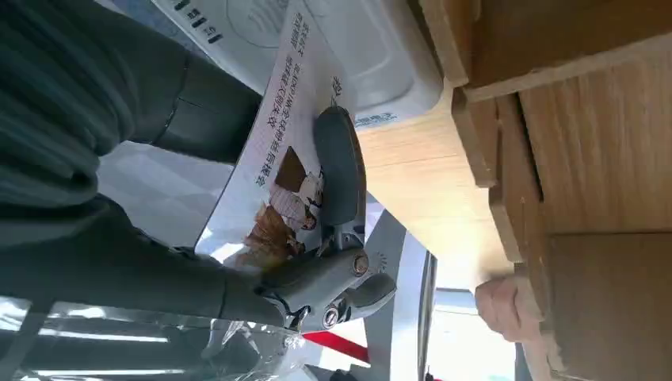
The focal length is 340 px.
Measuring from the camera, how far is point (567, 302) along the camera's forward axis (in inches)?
4.70

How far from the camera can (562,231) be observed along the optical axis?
0.131 m

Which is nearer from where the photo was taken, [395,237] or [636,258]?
[636,258]

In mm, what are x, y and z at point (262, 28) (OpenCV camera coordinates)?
(-28, -62, 128)

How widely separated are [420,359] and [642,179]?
1397 millimetres

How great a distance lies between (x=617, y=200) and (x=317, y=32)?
118mm

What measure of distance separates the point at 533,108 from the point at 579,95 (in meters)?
0.012

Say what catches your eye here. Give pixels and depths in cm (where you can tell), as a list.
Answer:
- white card (285, 159)
- box (586, 159): 11.1 cm

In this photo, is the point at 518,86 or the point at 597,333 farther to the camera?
the point at 597,333

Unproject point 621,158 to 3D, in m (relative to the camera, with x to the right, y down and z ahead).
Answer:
(0.089, -0.011, 0.106)

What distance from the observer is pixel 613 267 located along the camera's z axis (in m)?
0.117

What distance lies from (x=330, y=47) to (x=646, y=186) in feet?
0.379

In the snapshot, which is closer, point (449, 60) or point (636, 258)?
point (449, 60)

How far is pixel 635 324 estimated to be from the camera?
106mm

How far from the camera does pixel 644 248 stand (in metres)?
0.114

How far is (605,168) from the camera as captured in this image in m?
0.110

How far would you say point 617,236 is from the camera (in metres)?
0.120

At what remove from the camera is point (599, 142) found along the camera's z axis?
10.6cm
